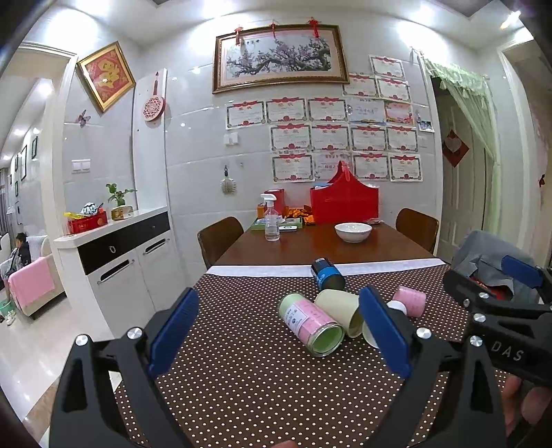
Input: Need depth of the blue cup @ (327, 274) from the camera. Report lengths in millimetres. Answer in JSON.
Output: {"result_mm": 509}
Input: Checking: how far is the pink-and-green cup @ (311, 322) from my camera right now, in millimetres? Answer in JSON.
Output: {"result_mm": 333}
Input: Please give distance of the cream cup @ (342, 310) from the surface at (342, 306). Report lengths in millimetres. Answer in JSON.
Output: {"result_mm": 10}
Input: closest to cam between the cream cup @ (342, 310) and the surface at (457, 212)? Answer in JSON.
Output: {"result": "cream cup @ (342, 310)"}
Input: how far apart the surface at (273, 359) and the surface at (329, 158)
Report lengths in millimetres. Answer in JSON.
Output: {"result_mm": 1320}
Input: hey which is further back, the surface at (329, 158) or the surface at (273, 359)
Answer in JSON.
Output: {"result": "surface at (329, 158)"}
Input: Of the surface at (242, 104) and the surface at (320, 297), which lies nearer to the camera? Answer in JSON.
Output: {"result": "surface at (320, 297)"}
